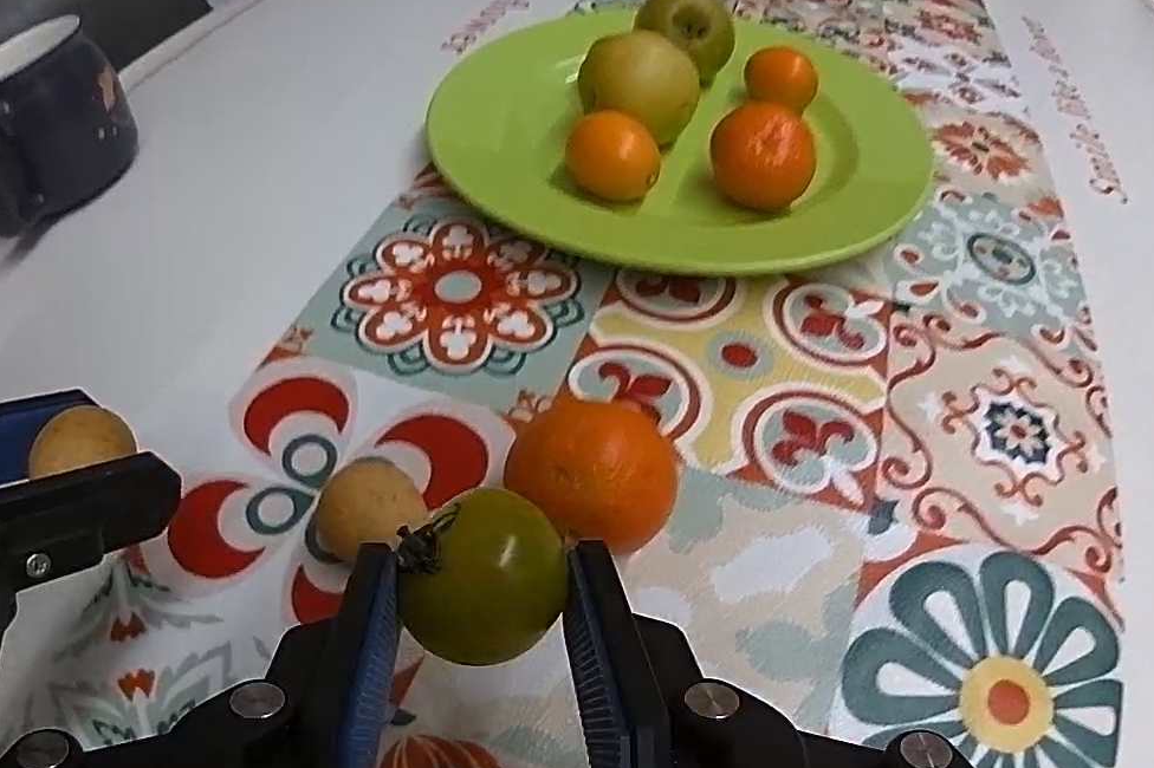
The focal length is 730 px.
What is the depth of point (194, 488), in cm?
21.1
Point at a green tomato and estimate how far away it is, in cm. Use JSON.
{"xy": [480, 579], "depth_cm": 10.3}
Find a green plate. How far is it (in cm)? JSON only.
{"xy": [500, 116], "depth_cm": 31.1}
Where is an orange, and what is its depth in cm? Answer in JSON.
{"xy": [763, 153], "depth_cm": 23.8}
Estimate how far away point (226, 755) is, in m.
0.07
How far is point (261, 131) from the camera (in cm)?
35.7
